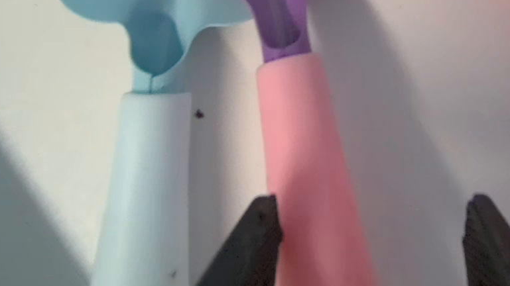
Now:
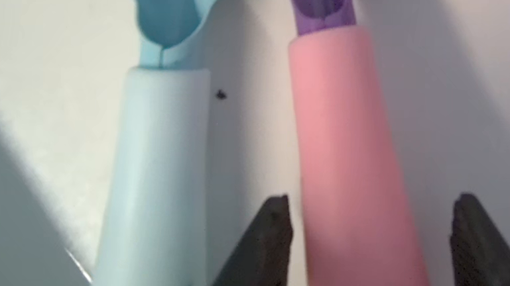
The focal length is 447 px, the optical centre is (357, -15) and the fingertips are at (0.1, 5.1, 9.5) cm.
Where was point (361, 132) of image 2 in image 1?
[315, 141]
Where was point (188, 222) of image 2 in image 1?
[174, 221]
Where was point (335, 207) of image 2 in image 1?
[298, 206]
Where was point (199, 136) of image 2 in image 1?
[182, 149]
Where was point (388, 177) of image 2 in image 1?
[337, 177]
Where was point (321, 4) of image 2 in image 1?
[283, 36]
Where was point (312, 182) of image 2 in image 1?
[278, 186]
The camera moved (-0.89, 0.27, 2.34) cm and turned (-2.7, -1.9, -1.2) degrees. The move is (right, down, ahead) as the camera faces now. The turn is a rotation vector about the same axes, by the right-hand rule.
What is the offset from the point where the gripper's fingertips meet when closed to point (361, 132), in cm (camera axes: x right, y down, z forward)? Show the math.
Match in image 1: (315, 141)
Lens distortion: small
Corrected for the turn = (315, 141) rotated by (2.7, 1.9, 1.2) degrees = (327, 117)
Shift in x = 327 - 361 = -34 px
Pixels from centre = 327 - 357 = -30 px
Depth = (focal length × move right - pixels from centre × move ahead) / shift = (447 × (-0.89) - (-30) × 2.34) / (-34) = (-397.83 - (-70.2)) / (-34) = -327.63 / (-34) = 9.6 cm
Right of the camera ≈ 0.1 cm
Down from the camera ≈ 3.0 cm
From the fingertips = (right, down, depth) - fingertips = (0.1, 3.0, 9.6) - (0.1, 5.1, 9.5) = (0.0, -2.1, 0.1) cm
If I closed now, would that point be between the fingertips? no
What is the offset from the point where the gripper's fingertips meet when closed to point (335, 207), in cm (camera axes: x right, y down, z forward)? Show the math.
Match in image 1: (298, 206)
Lens distortion: small, but non-square pixels can throw off triangulation
Depth ≈ 8.4 cm
Right of the camera ≈ -0.4 cm
Down from the camera ≈ 3.9 cm
From the fingertips = (right, down, depth) - fingertips = (-0.4, 3.9, 8.4) - (0.1, 5.1, 9.5) = (-0.5, -1.2, -1.1) cm
If I closed now, would that point be between the fingertips? maybe
